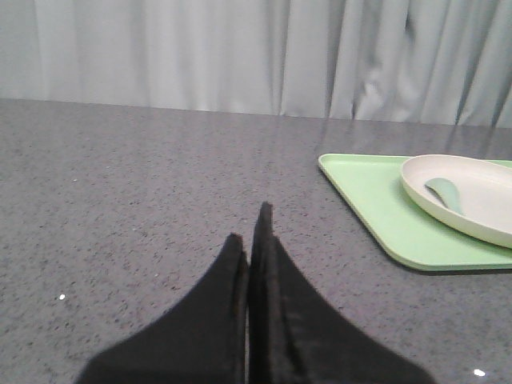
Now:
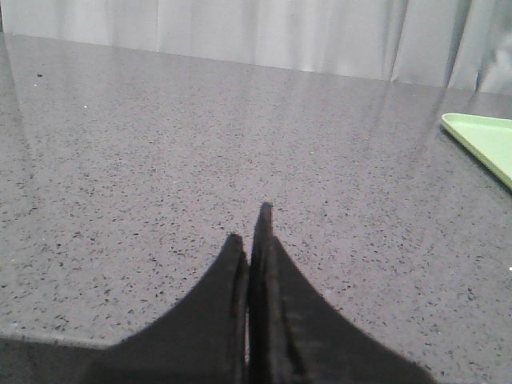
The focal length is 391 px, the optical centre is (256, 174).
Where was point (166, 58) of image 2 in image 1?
[56, 107]
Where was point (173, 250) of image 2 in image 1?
[64, 358]
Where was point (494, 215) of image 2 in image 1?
[353, 260]
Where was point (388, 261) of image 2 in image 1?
hidden
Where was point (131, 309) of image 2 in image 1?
out of view
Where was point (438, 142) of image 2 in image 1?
[315, 185]
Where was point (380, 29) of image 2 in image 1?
[265, 69]
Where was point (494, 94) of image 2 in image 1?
[368, 121]
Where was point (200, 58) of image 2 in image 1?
[93, 103]
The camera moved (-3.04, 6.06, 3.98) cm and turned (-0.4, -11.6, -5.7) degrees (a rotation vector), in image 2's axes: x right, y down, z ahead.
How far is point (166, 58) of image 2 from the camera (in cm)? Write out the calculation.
Match in image 1: (56, 107)
Lens distortion: small
Without the rotation = (56, 107) rotated by (0.4, 11.6, 5.7) degrees = (154, 95)
Disparity in y = 95 − 58 = 37 px
Pixels from centre = 95 − 174 = -79 px
Depth = (focal length × move down − pixels from centre × move ahead) / disparity = (391 × 6.06 − (-79) × 3.98) / 37 = (2369.46 − (-314.42)) / 37 = 2683.88 / 37 = 72.5 cm
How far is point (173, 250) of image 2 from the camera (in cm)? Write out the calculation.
Match in image 1: (64, 358)
Lens distortion: small
Without the rotation = (64, 358) rotated by (0.4, 11.6, 5.7) degrees = (139, 326)
Disparity in y = 326 − 250 = 76 px
Pixels from centre = 326 − 174 = 152 px
Depth = (focal length × move down − pixels from centre × move ahead) / disparity = (391 × 6.06 − 152 × 3.98) / 76 = (2369.46 − 604.96) / 76 = 1764.5 / 76 = 23.2 cm
